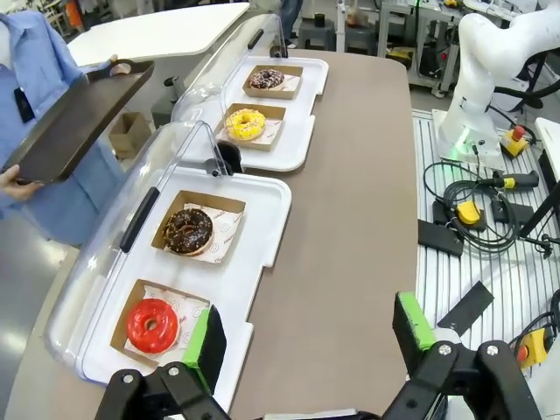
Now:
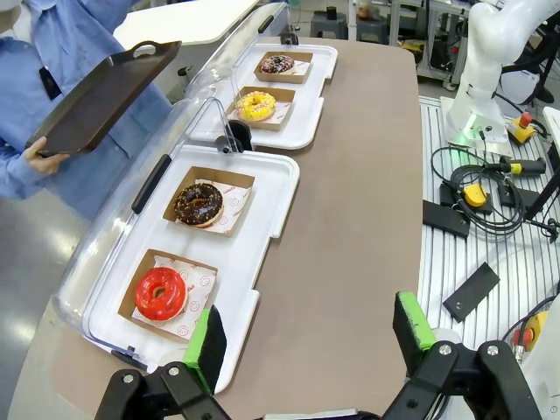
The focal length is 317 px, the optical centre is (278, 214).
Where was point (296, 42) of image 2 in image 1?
[285, 55]
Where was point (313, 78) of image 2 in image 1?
[304, 94]
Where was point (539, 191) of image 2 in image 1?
[532, 206]
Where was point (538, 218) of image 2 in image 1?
[532, 235]
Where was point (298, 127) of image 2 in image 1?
[289, 147]
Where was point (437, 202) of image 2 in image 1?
[431, 220]
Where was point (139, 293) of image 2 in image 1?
[131, 324]
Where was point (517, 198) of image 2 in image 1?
[510, 213]
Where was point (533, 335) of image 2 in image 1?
[527, 353]
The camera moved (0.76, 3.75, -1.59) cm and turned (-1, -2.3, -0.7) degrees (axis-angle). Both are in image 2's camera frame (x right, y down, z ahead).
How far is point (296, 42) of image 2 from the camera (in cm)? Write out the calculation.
Match in image 1: (285, 55)
Lens distortion: too large to triangulate
Estimated depth ≈ 88.3 cm
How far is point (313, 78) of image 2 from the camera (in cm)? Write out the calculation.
Match in image 1: (304, 94)
Lens distortion: too large to triangulate
Estimated depth ≈ 79.3 cm
